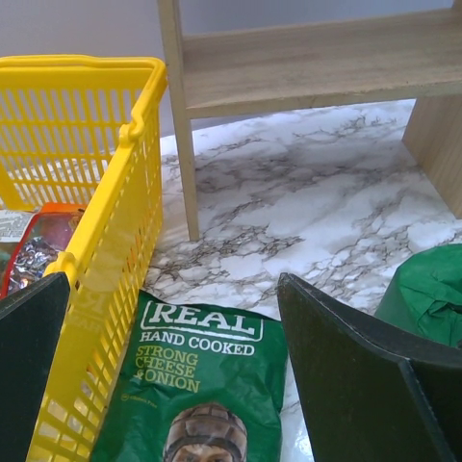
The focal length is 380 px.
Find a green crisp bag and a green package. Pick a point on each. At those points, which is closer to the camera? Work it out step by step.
Green crisp bag: pixel (198, 395), depth ≈ 37.2 cm
Green package: pixel (433, 298), depth ≈ 33.2 cm
Compare the depths: 33.2 < 37.2
Closer: green package
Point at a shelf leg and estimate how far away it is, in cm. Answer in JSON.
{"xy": [449, 134], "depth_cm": 52.8}
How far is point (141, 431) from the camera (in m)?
0.338
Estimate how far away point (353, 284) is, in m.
0.482
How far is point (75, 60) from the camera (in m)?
0.439
